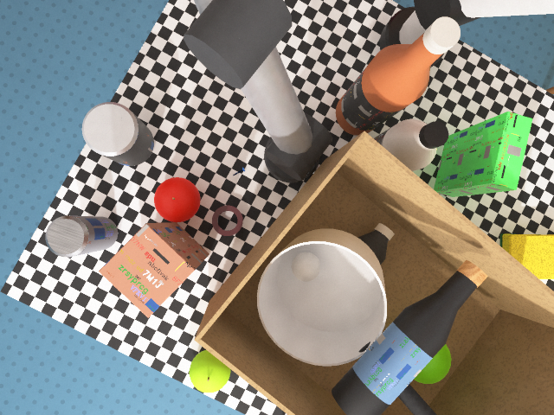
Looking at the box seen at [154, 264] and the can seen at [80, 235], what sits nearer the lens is the box.
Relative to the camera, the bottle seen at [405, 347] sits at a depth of 48 cm.
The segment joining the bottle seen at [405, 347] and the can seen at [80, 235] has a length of 42 cm.
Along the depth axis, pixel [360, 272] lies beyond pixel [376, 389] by 13 cm.
